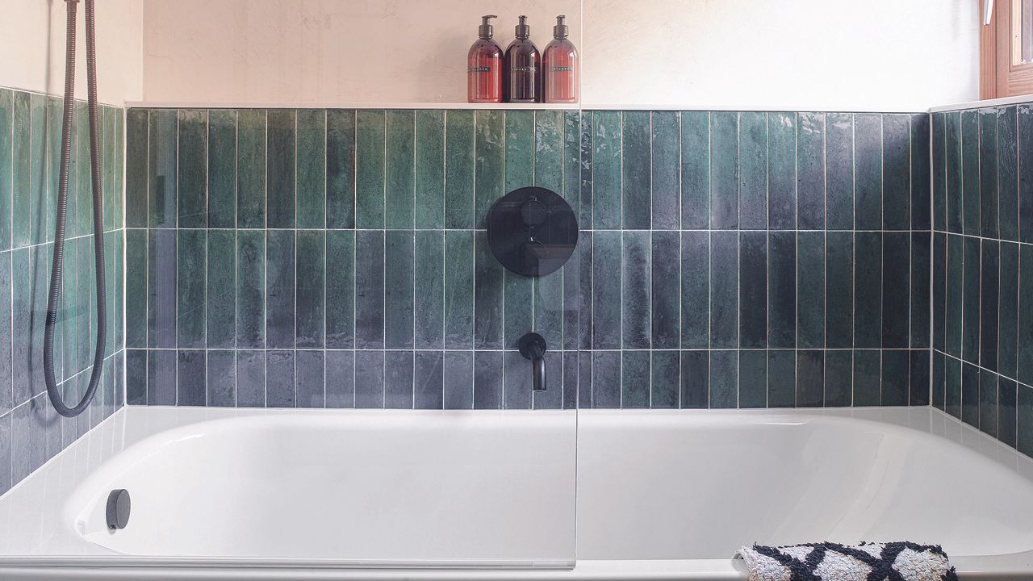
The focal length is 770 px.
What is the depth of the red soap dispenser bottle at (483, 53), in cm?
150.3
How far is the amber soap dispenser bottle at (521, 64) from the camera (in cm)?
149.4
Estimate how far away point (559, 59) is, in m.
1.540
